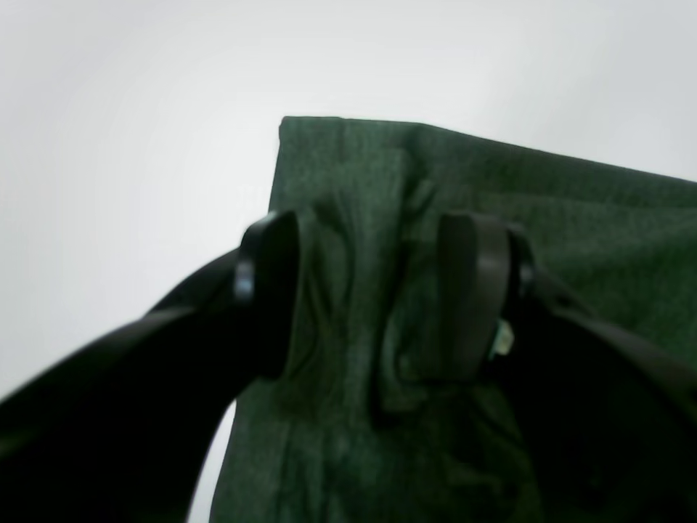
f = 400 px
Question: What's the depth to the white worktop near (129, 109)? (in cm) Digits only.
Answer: 16.0

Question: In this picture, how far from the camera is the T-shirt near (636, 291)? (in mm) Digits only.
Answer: 122

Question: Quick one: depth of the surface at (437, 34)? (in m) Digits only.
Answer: 0.147

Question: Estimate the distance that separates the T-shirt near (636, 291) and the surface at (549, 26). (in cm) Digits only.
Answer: 10.3

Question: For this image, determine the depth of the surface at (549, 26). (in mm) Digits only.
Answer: 143

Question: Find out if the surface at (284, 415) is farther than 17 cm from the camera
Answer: no

